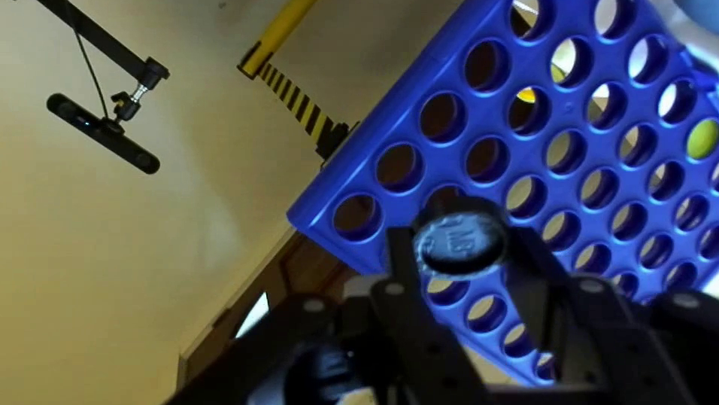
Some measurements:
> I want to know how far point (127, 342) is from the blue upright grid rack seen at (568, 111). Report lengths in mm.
approx 2127 millimetres
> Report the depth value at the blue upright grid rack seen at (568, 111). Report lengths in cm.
The depth is 26.8 centimetres.
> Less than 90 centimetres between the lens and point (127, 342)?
No.
